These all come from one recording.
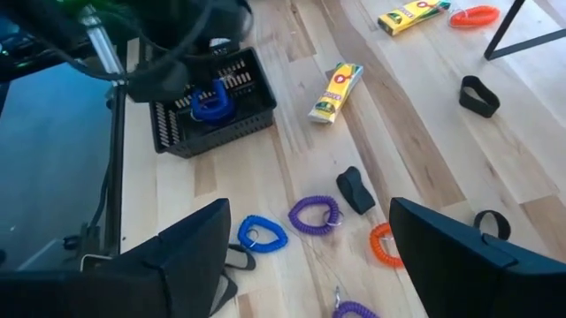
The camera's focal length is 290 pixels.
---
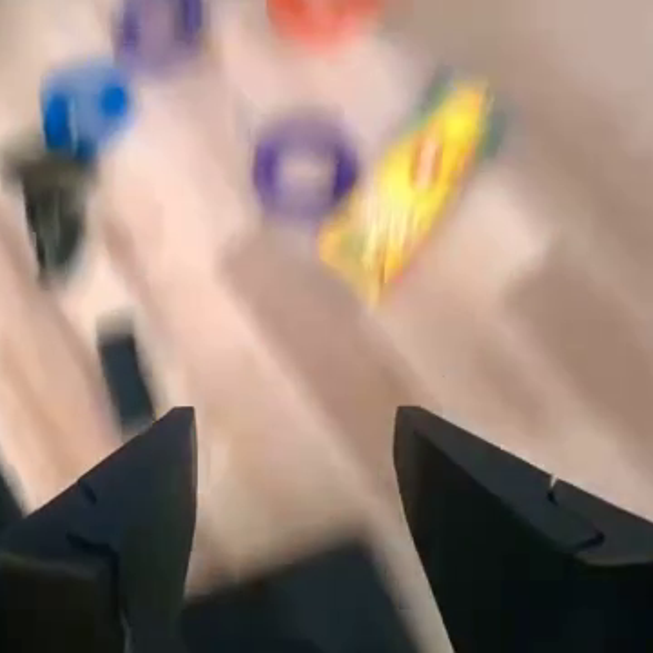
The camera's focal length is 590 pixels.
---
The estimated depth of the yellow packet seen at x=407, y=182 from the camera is 0.27 m.
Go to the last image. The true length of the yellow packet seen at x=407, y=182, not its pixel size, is 0.10 m.
